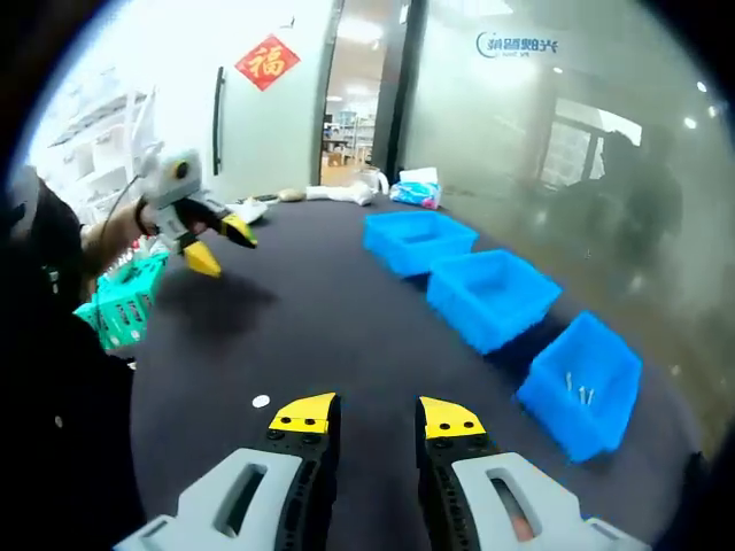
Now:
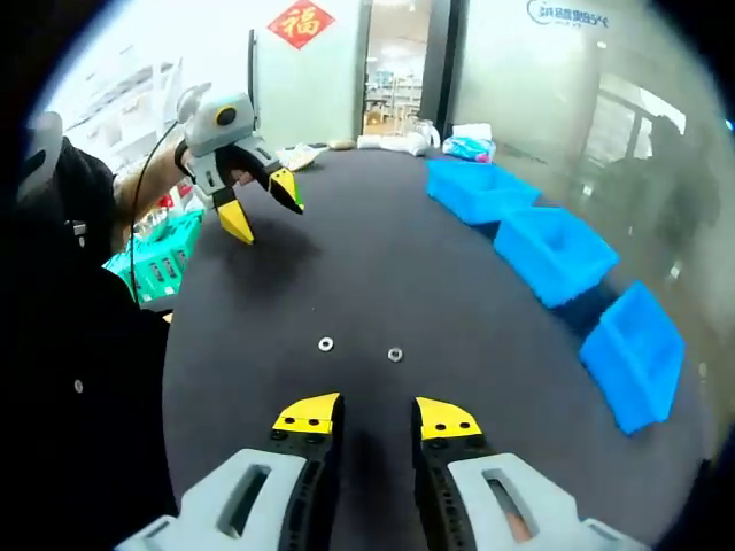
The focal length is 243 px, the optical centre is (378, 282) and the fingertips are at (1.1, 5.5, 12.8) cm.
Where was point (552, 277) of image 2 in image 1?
[483, 325]
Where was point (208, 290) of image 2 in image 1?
[172, 333]
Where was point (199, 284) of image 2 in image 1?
[164, 325]
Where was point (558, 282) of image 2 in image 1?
[489, 330]
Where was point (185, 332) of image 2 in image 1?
[153, 371]
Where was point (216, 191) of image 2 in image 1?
[180, 236]
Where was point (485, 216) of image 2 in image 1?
[417, 268]
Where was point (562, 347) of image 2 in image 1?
[497, 392]
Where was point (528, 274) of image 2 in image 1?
[460, 324]
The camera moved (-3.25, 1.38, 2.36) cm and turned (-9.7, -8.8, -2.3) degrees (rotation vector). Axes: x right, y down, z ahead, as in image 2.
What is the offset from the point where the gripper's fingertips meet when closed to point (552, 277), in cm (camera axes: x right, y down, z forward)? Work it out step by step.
In image 1: (483, 325)
Lens distortion: too large to triangulate
Depth: about 18.9 cm
Right of the camera: about 16.7 cm
Down from the camera: about -0.5 cm
From the fingertips = (right, down, depth) - fingertips = (16.7, -0.5, 18.9) - (1.1, 5.5, 12.8) = (15.6, -6.0, 6.1) cm
Between the fingers? no
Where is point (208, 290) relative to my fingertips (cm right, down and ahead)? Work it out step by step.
In image 1: (172, 333)
Lens distortion: too large to triangulate
Depth: about 19.2 cm
Right of the camera: about -16.3 cm
Down from the camera: about 0.8 cm
From the fingertips = (right, down, depth) - fingertips = (-16.3, 0.8, 19.2) - (1.1, 5.5, 12.8) = (-17.4, -4.7, 6.4) cm
Between the fingers? no
